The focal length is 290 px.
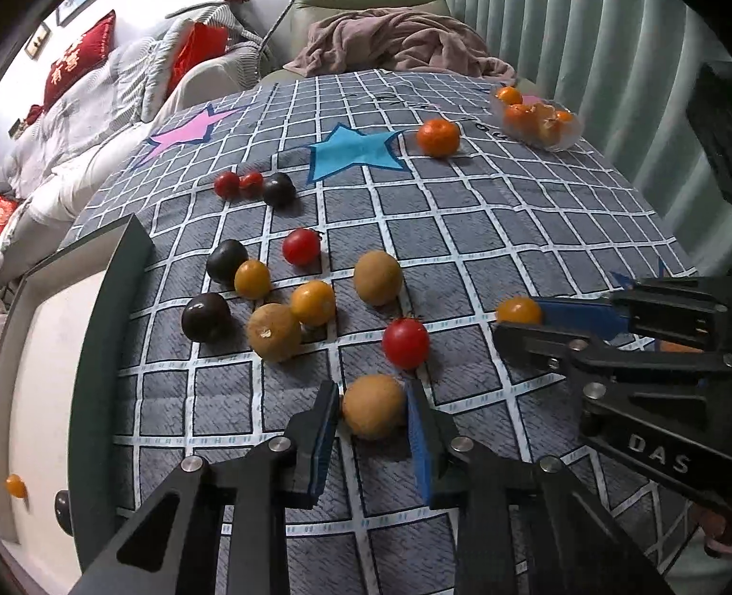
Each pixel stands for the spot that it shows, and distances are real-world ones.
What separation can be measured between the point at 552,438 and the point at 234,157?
0.353 metres

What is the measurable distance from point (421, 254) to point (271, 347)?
0.101 meters

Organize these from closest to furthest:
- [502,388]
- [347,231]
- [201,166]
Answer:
1. [502,388]
2. [347,231]
3. [201,166]

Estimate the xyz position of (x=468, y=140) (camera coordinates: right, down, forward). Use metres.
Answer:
(0.107, -0.166, 0.264)

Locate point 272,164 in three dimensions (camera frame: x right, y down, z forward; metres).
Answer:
(-0.083, -0.119, 0.234)

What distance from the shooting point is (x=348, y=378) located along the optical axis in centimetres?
13.0

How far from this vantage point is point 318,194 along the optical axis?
0.209 m

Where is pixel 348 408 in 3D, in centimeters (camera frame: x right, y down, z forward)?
(-0.7, 4.2, 10.6)

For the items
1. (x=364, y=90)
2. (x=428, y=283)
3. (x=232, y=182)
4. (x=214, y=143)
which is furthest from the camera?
(x=364, y=90)

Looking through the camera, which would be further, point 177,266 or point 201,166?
point 201,166

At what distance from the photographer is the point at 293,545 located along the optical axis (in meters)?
0.086

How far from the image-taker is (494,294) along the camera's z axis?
0.507ft

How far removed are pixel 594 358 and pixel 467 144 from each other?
0.844ft

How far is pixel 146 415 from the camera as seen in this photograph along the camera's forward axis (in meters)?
0.116

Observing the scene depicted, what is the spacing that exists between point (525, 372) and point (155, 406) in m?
0.194

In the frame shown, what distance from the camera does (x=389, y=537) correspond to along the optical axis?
8.8 centimetres

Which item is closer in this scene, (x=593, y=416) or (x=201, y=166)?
(x=593, y=416)

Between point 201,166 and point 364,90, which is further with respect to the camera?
point 364,90

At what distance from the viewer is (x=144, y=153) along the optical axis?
13.24 inches

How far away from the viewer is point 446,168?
23.0 centimetres

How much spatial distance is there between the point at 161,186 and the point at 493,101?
15.72 inches

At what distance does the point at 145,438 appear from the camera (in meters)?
0.109

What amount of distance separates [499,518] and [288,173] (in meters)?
0.263
